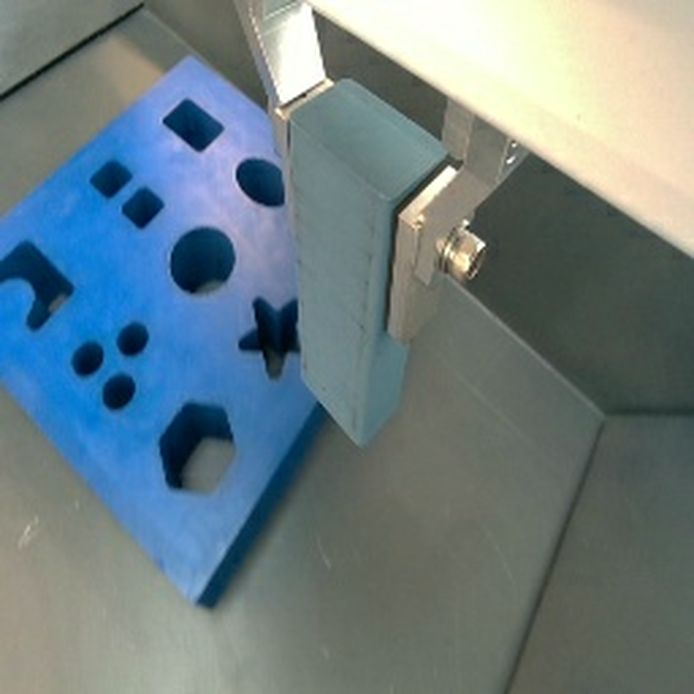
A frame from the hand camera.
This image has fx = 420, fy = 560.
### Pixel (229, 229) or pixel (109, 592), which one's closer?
Pixel (109, 592), by the look of it.

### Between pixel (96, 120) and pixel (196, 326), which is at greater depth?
pixel (96, 120)

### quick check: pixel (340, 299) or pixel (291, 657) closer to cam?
Pixel (340, 299), by the look of it.

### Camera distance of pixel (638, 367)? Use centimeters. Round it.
Close to 30 cm.

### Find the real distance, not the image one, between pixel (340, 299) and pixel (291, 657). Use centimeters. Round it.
Just about 19 cm.

